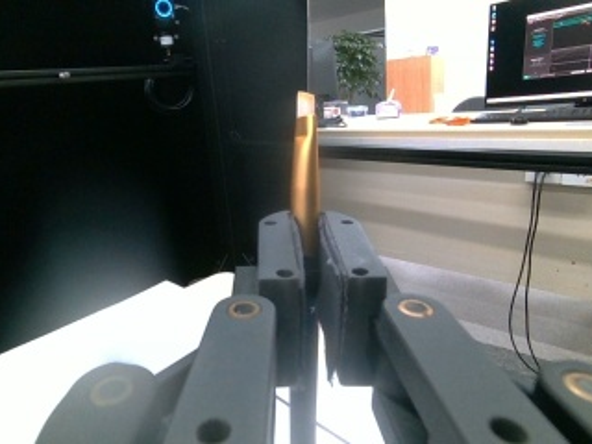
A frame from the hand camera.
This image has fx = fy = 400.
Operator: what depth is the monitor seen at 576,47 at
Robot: 1.36 m
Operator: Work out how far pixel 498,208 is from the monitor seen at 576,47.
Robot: 0.60 m
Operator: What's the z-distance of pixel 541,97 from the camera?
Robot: 1.46 m
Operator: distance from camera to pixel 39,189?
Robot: 1.12 m
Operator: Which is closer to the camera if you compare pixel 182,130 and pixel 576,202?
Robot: pixel 576,202
